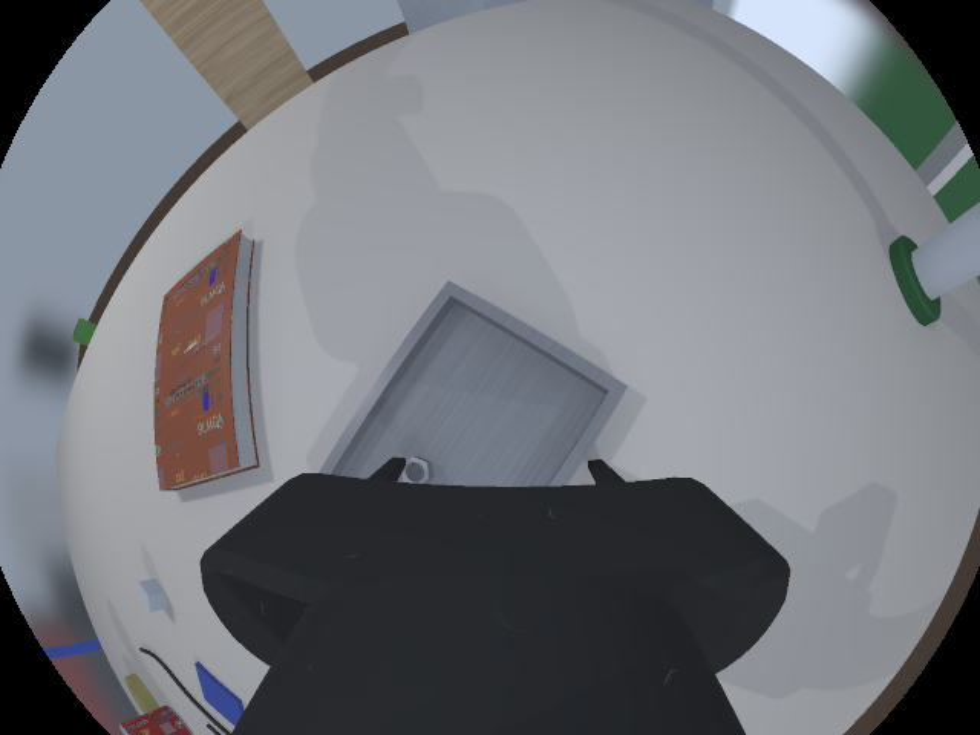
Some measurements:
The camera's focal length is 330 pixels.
[request] Forward distance along the gripper's pointing direction, fingertips to the tray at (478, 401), in inches?
[reply] Something like 0.6 inches.
[request] Along the hand's own axes, what displacement gets it to the book, in inches?
[reply] You'd move 7.8 inches to the left, 1.4 inches up and 1.1 inches forward.
[request] How do I reposition the tool tip sideways and up or down so it's aimed at the nut, in inches?
[reply] Roughly 1.6 inches to the left and 0.3 inches down.
[request] If the hand keeps moving straight where it points, how far until the fingertips are level with the spot at (218, 235), in inches?
[reply] Around 4.3 inches to go.
[request] Where is the spot at (290, 328) relative to my fingertips, in my own frame, in inches?
[reply] Go 5.2 inches to the left, 2.4 inches up and 2.0 inches forward.
